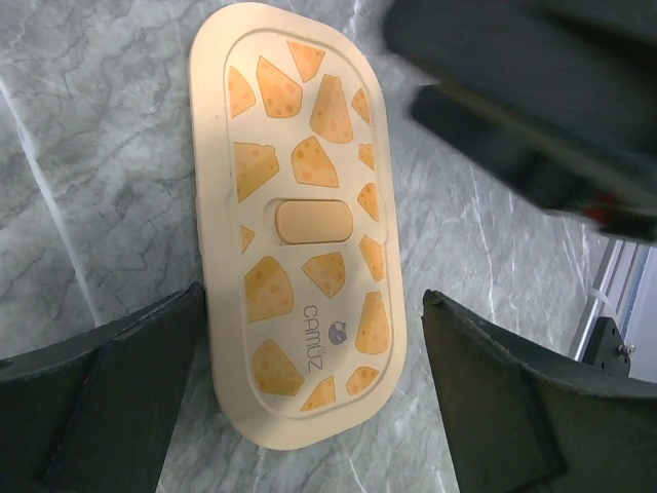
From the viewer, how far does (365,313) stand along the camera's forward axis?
0.627 feet

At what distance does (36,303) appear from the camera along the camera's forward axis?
0.407 ft

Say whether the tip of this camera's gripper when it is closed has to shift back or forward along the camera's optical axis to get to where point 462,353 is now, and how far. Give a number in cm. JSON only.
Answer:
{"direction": "back", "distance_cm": 4.5}

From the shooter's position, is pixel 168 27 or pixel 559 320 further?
pixel 559 320

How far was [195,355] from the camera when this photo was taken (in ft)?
0.50

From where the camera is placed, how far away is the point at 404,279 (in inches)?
8.80

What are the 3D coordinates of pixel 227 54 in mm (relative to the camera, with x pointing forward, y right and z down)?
(158, -40, -77)

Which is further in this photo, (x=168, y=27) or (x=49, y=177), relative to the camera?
(x=168, y=27)

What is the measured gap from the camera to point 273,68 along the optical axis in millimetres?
170

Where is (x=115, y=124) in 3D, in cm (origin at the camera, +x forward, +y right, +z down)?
(14.1, -7.5, -4.4)

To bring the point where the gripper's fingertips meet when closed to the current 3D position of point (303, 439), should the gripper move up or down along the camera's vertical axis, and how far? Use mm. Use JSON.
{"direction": "down", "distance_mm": 61}

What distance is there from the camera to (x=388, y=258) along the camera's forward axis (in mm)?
203

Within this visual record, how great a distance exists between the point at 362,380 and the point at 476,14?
151mm

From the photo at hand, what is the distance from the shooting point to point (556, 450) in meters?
0.06

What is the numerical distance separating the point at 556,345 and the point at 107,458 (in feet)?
1.10

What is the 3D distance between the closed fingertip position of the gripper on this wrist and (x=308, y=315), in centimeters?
2.5

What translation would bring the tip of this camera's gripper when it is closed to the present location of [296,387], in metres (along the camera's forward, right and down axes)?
(0.017, -0.007, 0.040)

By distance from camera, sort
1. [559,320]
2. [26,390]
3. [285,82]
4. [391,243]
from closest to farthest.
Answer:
1. [26,390]
2. [285,82]
3. [391,243]
4. [559,320]

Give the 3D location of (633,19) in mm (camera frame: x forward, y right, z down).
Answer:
(79, 61, -46)

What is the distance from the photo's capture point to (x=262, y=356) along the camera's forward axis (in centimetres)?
15.8

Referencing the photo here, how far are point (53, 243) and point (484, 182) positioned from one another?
251 mm

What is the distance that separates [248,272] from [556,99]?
0.12 metres

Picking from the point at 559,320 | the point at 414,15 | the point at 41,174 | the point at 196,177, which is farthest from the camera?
the point at 559,320

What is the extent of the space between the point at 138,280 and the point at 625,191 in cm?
14.5

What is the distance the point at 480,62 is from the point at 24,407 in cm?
11.0

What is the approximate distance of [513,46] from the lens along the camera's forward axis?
0.09 m

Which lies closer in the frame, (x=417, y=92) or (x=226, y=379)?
(x=226, y=379)
